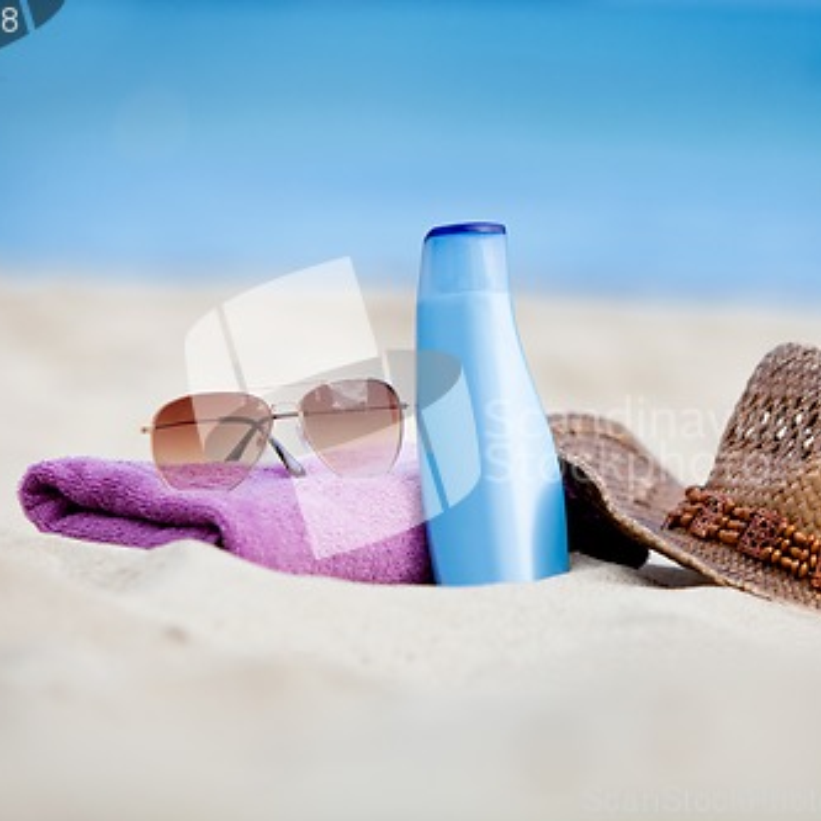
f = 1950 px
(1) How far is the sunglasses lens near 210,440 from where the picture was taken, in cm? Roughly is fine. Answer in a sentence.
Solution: The image puts the sunglasses lens near 210,440 at a depth of 108 centimetres.
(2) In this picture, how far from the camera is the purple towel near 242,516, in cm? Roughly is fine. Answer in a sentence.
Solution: From the lens, the purple towel near 242,516 is about 100 centimetres away.
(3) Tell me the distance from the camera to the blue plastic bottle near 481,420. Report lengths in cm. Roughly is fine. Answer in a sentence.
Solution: The blue plastic bottle near 481,420 has a depth from the camera of 103 centimetres.
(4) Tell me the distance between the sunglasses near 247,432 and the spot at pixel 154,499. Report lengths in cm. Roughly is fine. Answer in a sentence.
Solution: The sunglasses near 247,432 and the spot at pixel 154,499 are 9 centimetres apart.
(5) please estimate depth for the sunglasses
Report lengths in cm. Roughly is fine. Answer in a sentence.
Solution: The estimated depth of the sunglasses from the camera is 110 centimetres.
